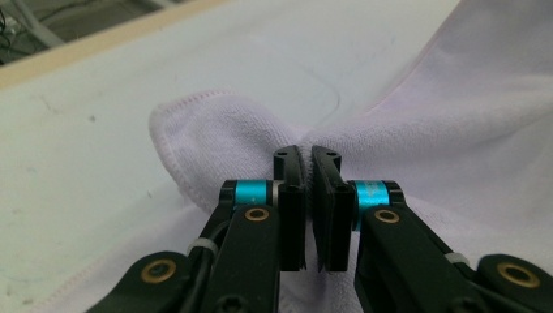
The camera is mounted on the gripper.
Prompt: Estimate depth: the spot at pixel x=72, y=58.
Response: 11.8in

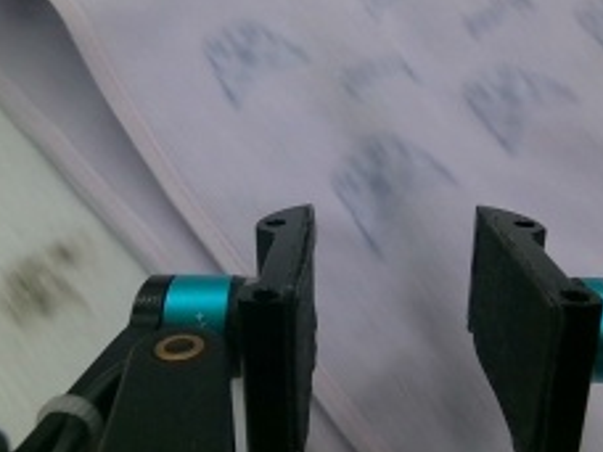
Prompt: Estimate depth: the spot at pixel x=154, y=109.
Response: 6.5in

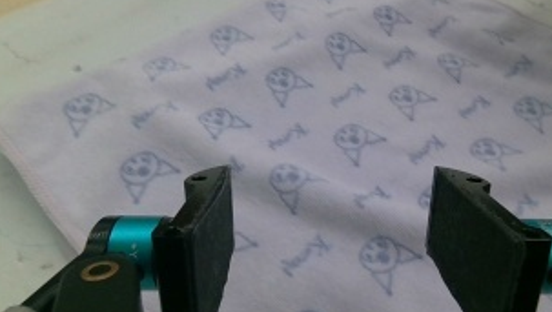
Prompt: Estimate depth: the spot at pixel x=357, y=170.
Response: 8.9in

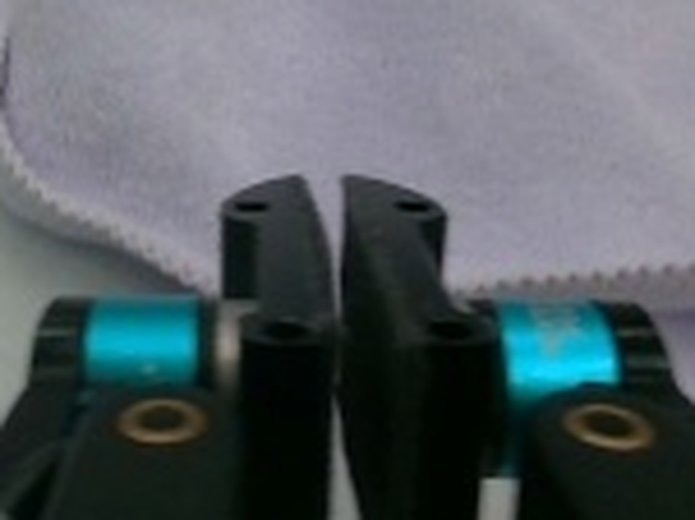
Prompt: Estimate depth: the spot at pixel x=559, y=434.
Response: 2.9in

